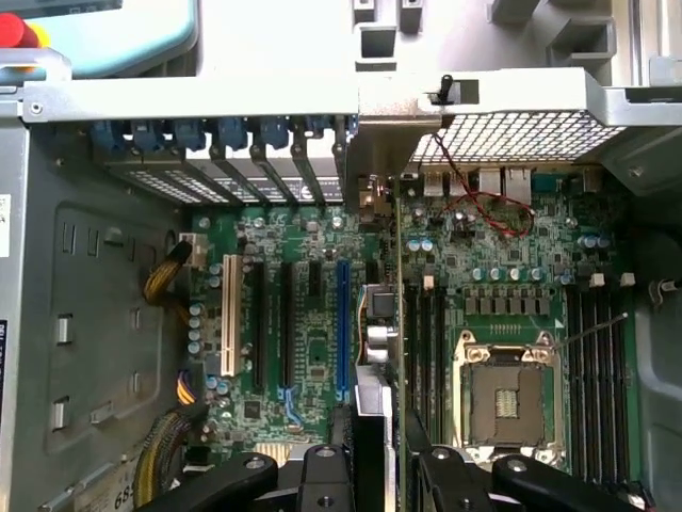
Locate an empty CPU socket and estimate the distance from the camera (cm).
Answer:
(510, 401), 29.5 cm

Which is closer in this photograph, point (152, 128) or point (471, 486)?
point (471, 486)

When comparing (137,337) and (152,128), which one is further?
(137,337)

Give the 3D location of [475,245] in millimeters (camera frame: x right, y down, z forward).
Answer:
(99, -11, 305)

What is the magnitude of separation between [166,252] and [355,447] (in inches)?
9.10

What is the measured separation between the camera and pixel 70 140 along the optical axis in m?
0.20

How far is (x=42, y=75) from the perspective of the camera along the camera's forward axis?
0.672 feet

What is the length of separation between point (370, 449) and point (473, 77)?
5.43 inches

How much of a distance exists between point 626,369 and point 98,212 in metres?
0.35

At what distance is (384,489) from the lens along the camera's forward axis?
0.11 metres

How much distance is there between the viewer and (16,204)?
17.0 centimetres

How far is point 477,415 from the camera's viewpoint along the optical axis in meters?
0.29

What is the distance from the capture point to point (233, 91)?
16.4 cm

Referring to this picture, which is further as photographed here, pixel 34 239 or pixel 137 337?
pixel 137 337

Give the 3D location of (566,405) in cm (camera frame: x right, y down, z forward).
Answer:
(16.0, 10.3, 29.4)

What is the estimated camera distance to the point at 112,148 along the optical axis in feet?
0.67

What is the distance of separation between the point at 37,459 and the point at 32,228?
0.10 metres

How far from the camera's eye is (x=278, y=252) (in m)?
0.31
